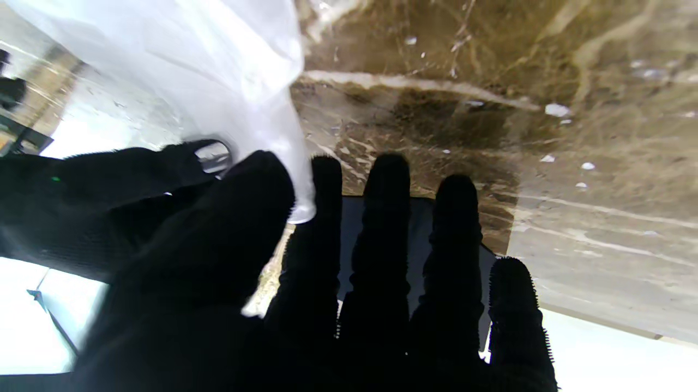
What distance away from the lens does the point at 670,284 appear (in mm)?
177

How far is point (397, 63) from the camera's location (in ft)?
0.301

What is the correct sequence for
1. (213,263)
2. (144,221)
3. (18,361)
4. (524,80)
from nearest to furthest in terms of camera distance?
1. (213,263)
2. (524,80)
3. (144,221)
4. (18,361)

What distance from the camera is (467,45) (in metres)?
0.077

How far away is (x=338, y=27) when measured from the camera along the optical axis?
0.087 metres

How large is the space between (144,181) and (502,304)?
17.3cm

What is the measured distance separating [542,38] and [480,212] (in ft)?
0.399

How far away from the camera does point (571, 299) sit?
31.9 centimetres

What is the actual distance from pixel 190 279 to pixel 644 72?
0.354ft

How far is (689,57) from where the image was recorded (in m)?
0.061

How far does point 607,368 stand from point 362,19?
523mm

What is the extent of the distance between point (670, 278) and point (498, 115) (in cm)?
17.0

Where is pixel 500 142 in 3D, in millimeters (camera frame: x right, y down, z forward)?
(54, -22, 109)

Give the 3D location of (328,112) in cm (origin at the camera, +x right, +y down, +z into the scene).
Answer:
(-1.1, -3.9, 13.4)

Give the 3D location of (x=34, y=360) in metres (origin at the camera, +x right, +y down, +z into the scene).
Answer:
(-1.883, 0.944, 1.718)

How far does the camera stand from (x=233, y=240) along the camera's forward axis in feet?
0.209

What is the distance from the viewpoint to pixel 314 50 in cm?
10.0

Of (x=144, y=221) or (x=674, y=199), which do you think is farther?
(x=144, y=221)

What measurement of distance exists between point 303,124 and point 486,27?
0.100 m

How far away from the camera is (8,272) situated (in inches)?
68.47

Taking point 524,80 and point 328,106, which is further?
point 328,106

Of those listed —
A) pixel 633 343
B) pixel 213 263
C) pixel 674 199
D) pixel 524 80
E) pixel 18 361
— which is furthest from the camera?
pixel 18 361

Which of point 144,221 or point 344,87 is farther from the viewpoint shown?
point 144,221
